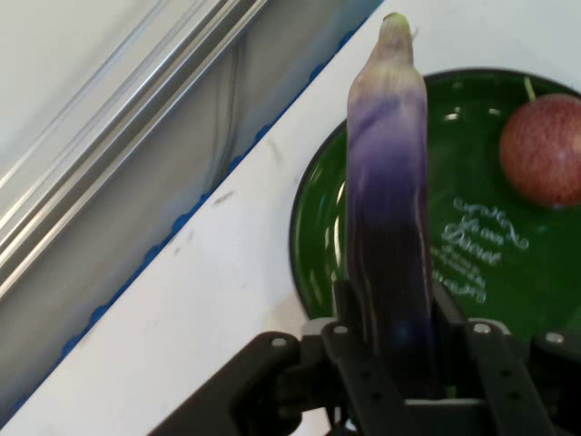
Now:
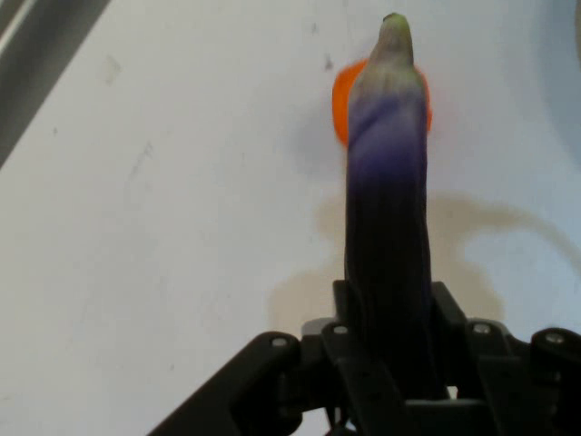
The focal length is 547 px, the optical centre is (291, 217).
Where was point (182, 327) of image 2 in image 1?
out of view
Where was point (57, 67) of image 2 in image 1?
out of view
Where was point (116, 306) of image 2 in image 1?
out of view
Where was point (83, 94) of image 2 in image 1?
out of view
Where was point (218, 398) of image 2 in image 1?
on the gripper
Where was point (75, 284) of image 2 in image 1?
out of view
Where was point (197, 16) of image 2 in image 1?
[143, 410]
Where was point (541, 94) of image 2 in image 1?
out of view
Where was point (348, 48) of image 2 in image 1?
out of view
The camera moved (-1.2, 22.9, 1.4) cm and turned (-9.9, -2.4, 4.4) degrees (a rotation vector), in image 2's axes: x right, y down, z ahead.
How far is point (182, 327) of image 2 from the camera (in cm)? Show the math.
Match in image 1: out of view, so can't triangulate
Depth by eye ≈ 40.3 cm
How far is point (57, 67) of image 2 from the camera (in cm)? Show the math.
Match in image 1: out of view, so can't triangulate
Depth by eye ≈ 45.5 cm
